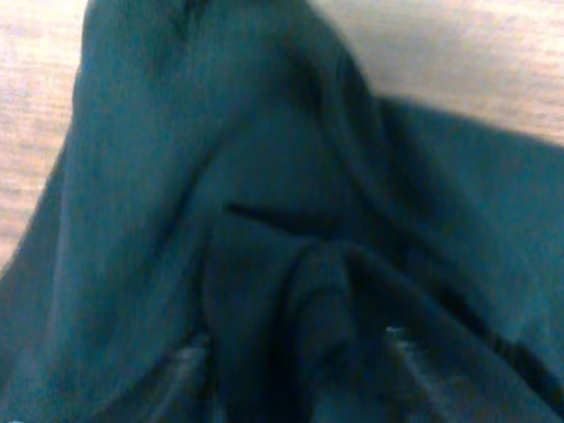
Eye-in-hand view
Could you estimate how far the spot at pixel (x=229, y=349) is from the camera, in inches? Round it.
6 in

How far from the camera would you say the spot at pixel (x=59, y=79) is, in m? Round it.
0.19 m

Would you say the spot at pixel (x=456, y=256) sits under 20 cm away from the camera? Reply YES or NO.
YES

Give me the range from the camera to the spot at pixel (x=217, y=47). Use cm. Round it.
17 cm

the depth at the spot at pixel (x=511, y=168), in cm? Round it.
16 cm

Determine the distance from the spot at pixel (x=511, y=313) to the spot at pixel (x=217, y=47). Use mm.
166 mm

